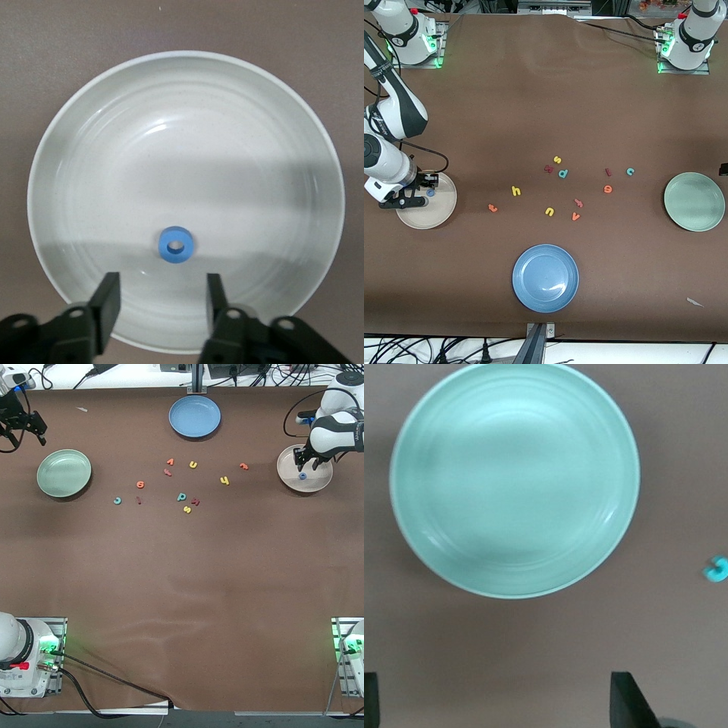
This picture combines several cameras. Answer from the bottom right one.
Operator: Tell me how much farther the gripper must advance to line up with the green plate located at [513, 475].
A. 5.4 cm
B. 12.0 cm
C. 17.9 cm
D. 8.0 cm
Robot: C
